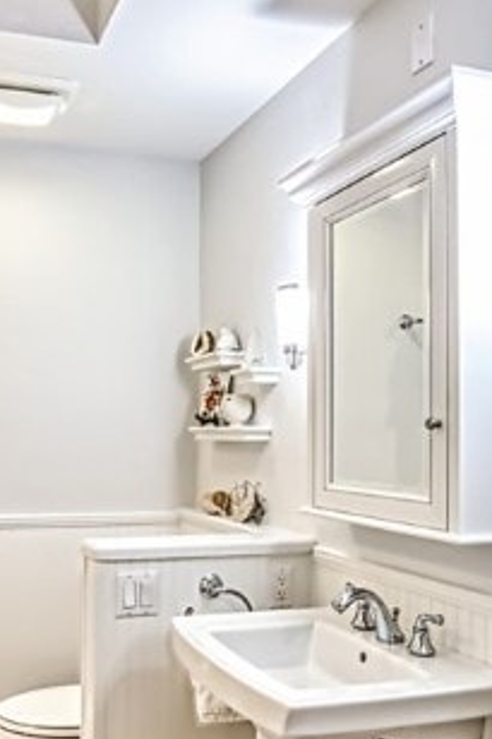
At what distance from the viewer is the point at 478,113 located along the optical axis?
66.2 inches

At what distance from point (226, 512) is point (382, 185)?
4.35 feet

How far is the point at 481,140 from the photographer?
169cm

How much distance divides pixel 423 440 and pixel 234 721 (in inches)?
36.8

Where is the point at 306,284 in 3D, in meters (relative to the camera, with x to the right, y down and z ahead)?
(0.16, -0.24, 2.49)

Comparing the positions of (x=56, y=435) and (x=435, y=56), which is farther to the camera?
(x=56, y=435)

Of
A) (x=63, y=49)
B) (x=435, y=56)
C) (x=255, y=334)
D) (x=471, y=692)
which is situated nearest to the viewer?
(x=471, y=692)

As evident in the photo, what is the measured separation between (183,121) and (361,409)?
4.41ft

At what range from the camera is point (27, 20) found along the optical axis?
2222 mm

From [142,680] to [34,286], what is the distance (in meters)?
1.52

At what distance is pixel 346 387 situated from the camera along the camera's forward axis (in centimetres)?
215

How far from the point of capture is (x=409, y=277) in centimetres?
190

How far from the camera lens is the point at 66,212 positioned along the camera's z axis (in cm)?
315

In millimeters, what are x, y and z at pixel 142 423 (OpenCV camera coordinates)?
(-404, 210, 3243)

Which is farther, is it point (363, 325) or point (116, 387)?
point (116, 387)

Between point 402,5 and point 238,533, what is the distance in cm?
157

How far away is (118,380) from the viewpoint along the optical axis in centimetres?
321

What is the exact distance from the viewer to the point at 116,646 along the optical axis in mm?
2173

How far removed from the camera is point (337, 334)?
2.20 m

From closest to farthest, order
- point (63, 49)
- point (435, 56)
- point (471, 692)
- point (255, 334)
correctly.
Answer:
point (471, 692)
point (435, 56)
point (63, 49)
point (255, 334)

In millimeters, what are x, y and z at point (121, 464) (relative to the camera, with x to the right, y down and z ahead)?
(-483, 364, 3210)

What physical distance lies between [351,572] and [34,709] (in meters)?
1.10

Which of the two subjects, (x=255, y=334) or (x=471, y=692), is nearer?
(x=471, y=692)
